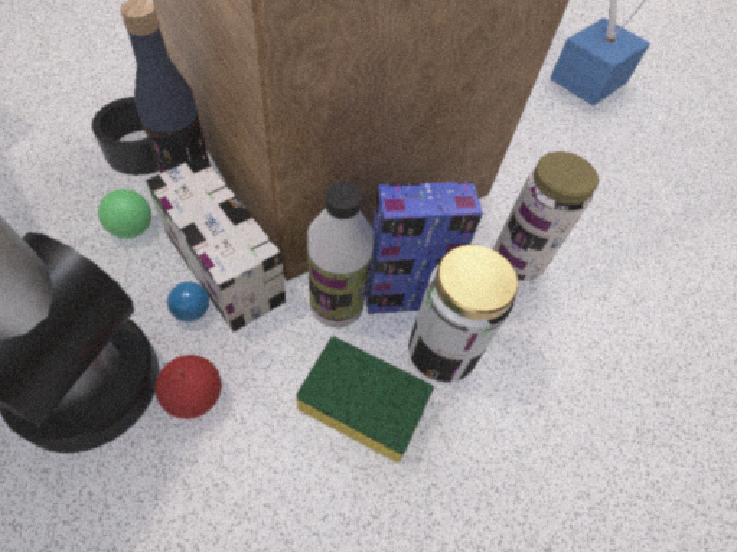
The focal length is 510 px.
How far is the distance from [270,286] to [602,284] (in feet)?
1.29

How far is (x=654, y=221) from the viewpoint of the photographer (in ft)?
2.23

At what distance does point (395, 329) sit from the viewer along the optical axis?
55.8 cm

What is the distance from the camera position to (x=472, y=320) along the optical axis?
421 millimetres

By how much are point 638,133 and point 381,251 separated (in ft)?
1.76

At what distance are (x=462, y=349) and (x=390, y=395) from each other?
0.08 m

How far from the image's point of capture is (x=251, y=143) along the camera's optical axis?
45.8 centimetres

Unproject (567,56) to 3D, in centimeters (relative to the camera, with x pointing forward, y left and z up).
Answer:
(79.2, -30.4, 33.5)

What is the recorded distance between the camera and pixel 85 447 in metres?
0.45

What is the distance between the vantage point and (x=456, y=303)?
1.347 feet

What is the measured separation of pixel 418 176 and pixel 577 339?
25.3cm

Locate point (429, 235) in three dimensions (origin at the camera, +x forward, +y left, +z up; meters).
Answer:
(0.456, -0.054, 0.036)

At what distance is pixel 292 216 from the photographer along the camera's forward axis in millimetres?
495

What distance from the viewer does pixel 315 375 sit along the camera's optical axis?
0.48 meters

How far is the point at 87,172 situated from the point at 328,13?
0.45m

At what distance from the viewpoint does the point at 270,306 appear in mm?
548

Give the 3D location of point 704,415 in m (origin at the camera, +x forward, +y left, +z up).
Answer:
(0.534, -0.348, -0.145)
